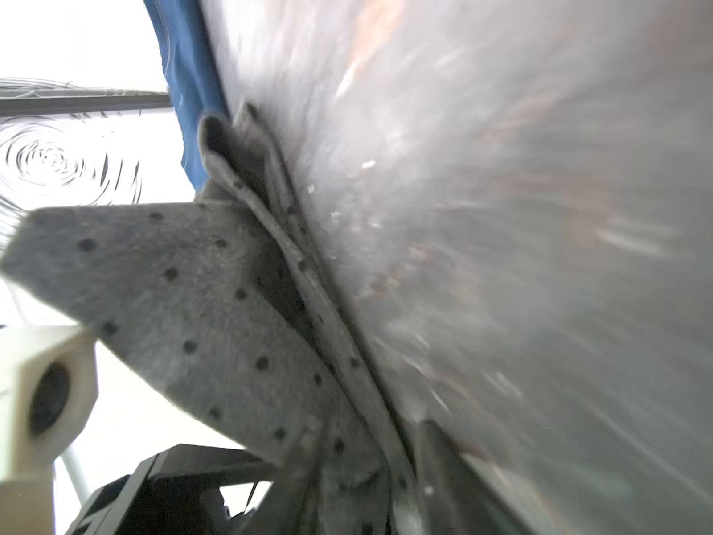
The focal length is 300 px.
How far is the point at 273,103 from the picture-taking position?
0.138m

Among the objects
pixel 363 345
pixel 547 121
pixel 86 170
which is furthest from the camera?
pixel 86 170

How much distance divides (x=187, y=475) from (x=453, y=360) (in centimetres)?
12.8

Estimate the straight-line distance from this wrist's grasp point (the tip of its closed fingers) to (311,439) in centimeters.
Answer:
2.1

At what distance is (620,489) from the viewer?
0.047 meters

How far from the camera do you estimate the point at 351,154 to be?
9.2 cm

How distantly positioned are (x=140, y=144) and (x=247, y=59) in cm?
72.4

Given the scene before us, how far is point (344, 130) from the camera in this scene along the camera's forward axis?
9.1 centimetres

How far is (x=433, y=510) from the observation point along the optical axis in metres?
0.068

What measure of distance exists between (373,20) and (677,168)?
2.53 inches

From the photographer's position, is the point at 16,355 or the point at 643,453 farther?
the point at 16,355

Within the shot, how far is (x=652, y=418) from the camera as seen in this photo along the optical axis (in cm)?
4.1

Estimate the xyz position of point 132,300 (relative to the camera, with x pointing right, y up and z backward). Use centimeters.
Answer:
(-6.7, -0.9, -9.3)

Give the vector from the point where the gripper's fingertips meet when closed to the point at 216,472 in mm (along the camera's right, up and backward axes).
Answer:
(-67, -35, -42)

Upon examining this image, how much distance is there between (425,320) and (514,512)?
0.047 meters

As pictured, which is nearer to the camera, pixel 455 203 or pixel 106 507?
pixel 455 203

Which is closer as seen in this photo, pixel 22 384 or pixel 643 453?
pixel 643 453

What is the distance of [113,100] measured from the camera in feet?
2.234

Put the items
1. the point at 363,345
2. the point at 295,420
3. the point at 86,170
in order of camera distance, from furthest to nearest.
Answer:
the point at 86,170, the point at 363,345, the point at 295,420

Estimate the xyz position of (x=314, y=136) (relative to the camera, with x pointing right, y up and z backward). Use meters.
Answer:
(-0.015, 0.045, -0.110)

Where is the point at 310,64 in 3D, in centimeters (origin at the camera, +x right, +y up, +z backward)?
(-1.5, 6.2, -9.8)

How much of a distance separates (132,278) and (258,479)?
0.102 metres

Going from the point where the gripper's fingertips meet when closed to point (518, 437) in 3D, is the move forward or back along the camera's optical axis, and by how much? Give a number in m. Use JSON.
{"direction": "back", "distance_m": 0.032}

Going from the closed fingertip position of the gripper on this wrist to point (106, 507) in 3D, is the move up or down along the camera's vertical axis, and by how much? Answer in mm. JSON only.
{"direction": "down", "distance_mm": 28}

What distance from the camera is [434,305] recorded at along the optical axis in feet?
0.252

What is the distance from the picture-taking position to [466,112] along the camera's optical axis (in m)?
0.054

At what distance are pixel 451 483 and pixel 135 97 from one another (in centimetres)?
90.8
